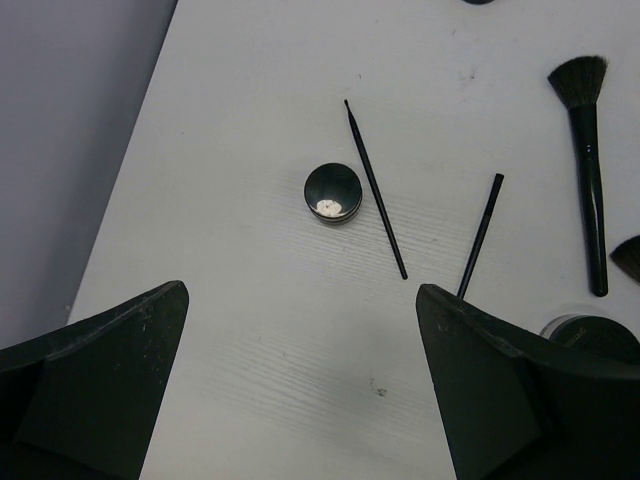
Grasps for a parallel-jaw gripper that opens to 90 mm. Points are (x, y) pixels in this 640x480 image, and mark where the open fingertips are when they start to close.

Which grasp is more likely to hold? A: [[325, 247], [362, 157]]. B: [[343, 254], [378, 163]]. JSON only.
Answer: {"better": "A", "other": "slips"}

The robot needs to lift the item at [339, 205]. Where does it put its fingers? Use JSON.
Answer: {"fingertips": [[298, 211], [373, 184]]}

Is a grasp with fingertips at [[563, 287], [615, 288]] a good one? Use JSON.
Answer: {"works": false, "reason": "off_balance"}

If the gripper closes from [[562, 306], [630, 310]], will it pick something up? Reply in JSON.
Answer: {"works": false, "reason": "misses"}

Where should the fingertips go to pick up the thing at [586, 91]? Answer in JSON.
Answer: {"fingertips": [[562, 176], [612, 177]]}

